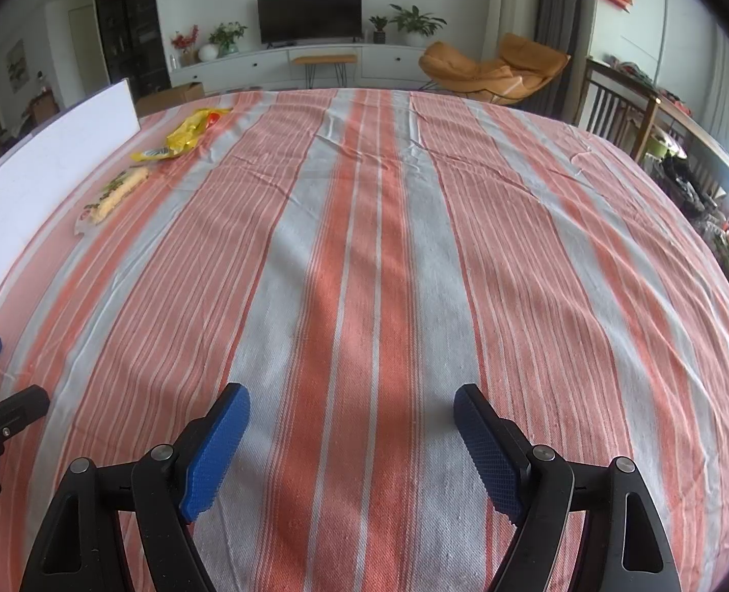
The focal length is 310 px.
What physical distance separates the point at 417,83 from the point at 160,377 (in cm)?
263.9

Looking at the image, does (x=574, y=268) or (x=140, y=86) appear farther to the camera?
(x=140, y=86)

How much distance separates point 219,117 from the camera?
1.044 ft

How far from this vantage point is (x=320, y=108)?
0.324 meters

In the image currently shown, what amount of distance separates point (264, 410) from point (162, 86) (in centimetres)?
341.6

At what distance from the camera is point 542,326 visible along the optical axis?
0.449 feet

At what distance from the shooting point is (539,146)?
290 millimetres

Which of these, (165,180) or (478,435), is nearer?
(478,435)

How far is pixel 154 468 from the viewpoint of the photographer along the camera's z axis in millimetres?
56

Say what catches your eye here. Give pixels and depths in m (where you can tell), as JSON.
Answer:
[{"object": "crumpled yellow bag", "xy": [188, 134], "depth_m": 0.262}, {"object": "tall white board", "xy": [32, 182]}, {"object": "orange lounge chair", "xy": [495, 70], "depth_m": 1.150}]

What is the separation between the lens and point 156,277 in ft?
0.503

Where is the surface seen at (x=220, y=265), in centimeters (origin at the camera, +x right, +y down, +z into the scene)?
(-7.8, -1.7, 15.8)

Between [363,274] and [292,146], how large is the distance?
170 millimetres

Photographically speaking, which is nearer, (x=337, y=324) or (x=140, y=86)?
(x=337, y=324)

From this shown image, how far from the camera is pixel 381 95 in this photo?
1.218 ft

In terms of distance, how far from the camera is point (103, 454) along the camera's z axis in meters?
0.087

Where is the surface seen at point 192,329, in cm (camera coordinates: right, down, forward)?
(-8.1, 1.5, 13.2)

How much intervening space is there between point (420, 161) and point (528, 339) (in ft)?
0.543
